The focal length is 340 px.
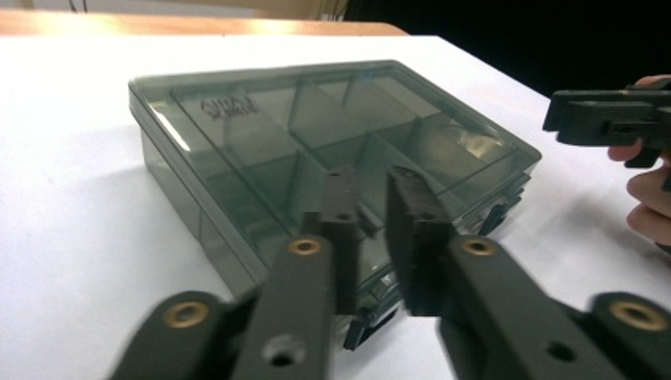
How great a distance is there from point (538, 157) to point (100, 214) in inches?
9.48

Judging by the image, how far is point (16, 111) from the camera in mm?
181

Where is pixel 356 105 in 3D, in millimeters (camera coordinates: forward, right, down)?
(211, 13, -52)

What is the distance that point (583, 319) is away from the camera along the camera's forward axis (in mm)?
59

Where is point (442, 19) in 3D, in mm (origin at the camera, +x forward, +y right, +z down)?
(1148, 359, -573)

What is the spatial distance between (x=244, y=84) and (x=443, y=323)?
158mm

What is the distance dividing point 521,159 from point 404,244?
0.164 metres

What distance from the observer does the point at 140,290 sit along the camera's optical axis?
0.131 m

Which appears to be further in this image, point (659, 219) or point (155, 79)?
point (659, 219)

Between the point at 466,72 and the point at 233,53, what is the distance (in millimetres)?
318

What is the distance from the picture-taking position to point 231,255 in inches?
5.04

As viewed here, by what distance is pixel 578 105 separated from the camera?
18.3 cm

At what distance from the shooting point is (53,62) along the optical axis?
22.1 cm

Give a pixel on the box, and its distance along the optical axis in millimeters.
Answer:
(317,135), 172 millimeters

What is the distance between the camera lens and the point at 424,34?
4.004 feet

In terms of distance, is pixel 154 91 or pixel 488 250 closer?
pixel 488 250

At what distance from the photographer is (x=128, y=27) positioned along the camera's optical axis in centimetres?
33.6

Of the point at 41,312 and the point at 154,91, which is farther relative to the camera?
the point at 154,91
